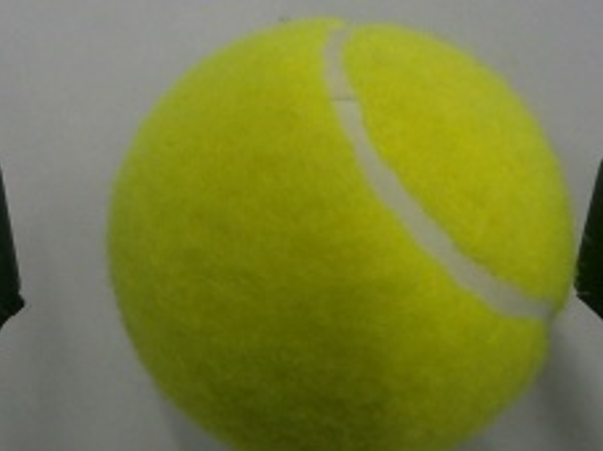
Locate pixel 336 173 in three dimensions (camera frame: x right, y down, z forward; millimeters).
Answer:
(3, -6, 61)

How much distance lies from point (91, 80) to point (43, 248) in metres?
0.041

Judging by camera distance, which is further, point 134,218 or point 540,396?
point 540,396

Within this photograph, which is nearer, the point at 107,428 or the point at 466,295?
the point at 466,295

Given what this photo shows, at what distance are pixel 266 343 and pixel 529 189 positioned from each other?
0.034 metres

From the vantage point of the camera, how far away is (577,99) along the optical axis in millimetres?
128

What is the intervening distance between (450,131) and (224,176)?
0.025 m

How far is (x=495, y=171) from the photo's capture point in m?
0.064

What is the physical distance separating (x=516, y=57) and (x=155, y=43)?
0.272ft

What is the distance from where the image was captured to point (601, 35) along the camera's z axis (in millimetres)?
131

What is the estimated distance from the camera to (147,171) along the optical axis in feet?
0.230

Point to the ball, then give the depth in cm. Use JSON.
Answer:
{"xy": [344, 242], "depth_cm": 6.0}

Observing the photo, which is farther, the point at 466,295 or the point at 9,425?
the point at 9,425

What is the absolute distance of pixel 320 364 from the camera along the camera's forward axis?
0.063 meters

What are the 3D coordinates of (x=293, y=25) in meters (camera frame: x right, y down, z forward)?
(-0.001, -0.026, 0.073)

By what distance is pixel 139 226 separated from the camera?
0.070m

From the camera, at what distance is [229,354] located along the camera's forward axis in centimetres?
6.5

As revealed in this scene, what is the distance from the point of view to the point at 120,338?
0.120m
